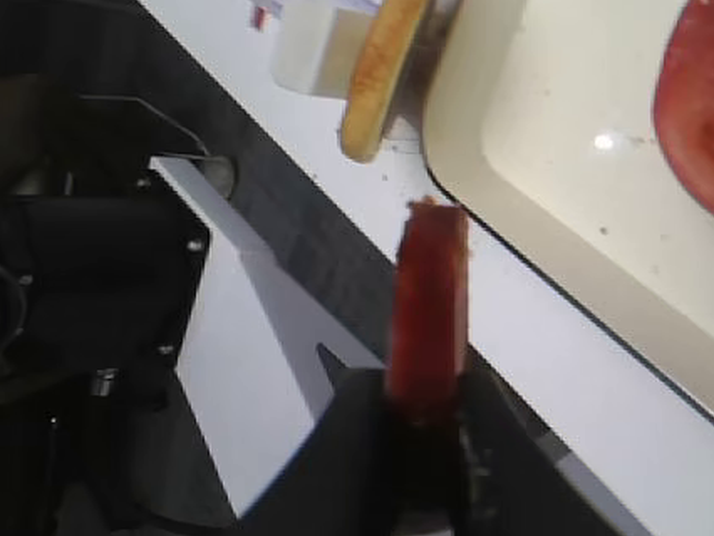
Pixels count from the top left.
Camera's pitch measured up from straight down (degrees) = 53
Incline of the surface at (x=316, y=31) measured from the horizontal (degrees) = 52
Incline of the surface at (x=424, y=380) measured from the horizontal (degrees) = 57
